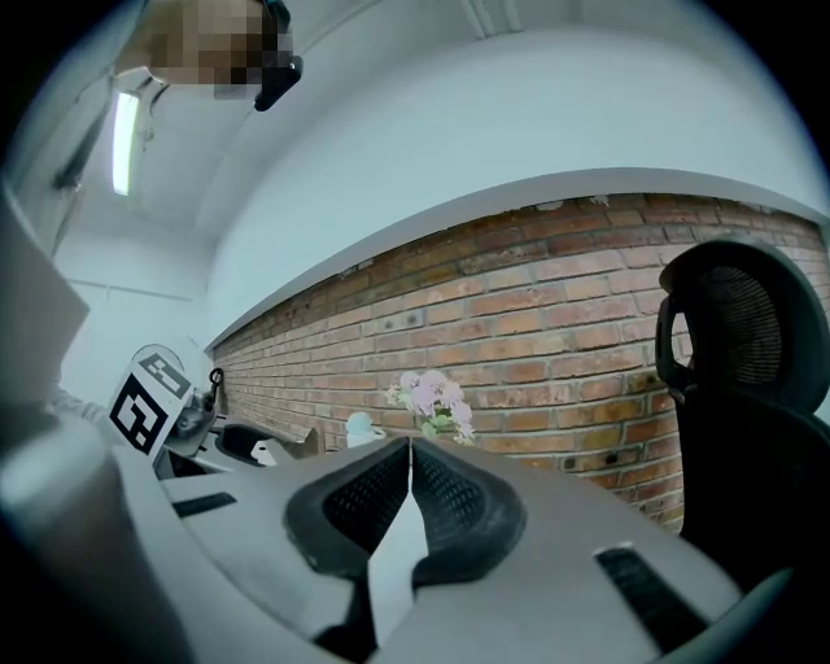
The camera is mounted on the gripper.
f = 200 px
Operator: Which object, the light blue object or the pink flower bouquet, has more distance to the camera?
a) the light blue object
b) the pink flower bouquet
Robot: a
